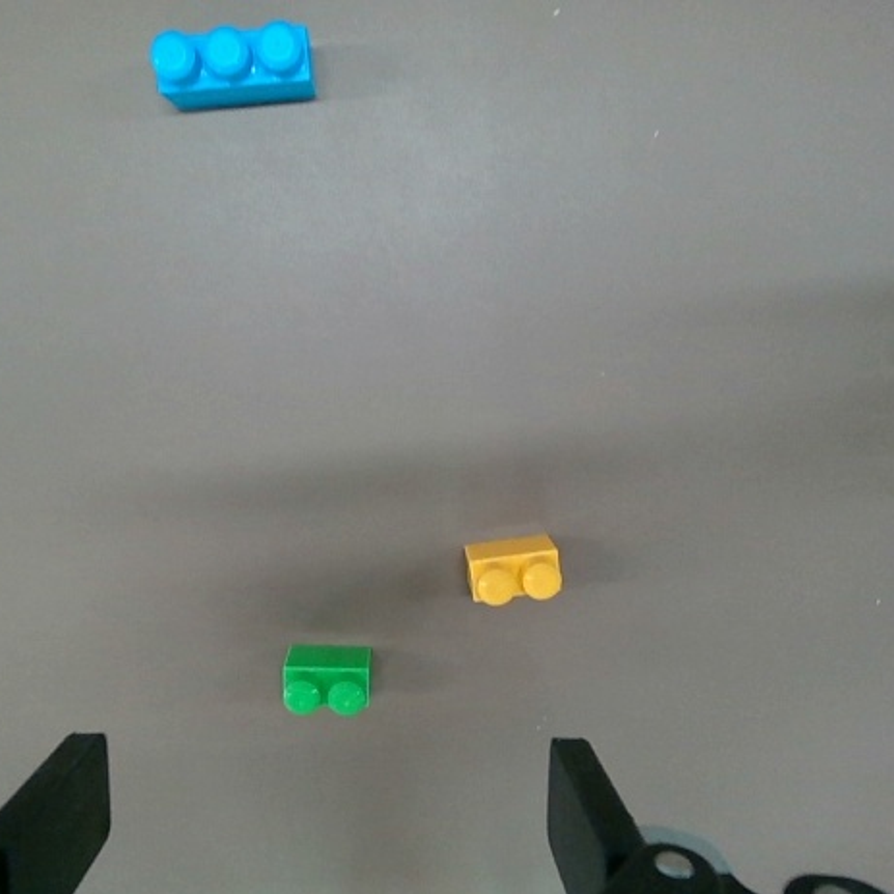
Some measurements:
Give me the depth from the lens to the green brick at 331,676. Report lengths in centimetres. 54cm
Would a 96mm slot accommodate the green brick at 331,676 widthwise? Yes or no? yes
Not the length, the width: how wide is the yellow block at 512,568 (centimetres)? 4cm
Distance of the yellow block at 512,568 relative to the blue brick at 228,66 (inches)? 14in
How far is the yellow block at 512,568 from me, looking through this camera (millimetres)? 520mm
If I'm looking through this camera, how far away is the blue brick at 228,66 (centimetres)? 44cm
